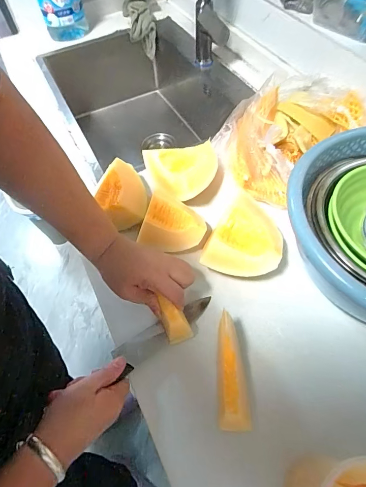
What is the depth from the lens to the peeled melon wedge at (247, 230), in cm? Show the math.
Opposite edges: (252, 198), (209, 268)
Physical span across the line of sight ≈ 12.8 cm
Span in pixels = √((252 - 209)² + (268 - 198)²) = 82 px
Focal length ≈ 300 px
Distance = focal length × physical span / span in pixels = 300 × 12.8 / 82 = 46.8 cm
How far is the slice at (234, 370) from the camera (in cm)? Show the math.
Opposite edges: (226, 311), (230, 431)
Physical span across the line of sight ≈ 15.2 cm
Span in pixels = √((230 - 226)² + (431 - 311)²) = 120 px
Distance = focal length × physical span / span in pixels = 300 × 15.2 / 120 = 38.0 cm
